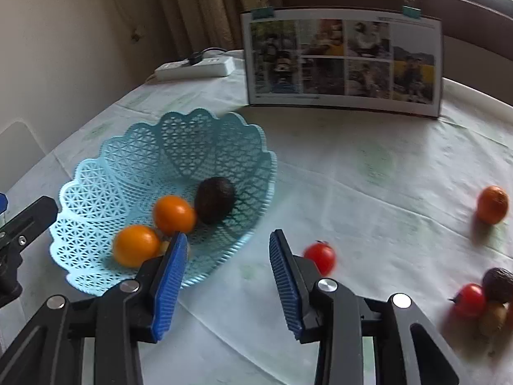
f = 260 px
The dark fruit near [215, 199] is fixed in place; which horizontal direction should the blue basket near [131, 164] be shifted to reach it? right
width of the dark fruit near [215, 199] less than 0.02 m? nope
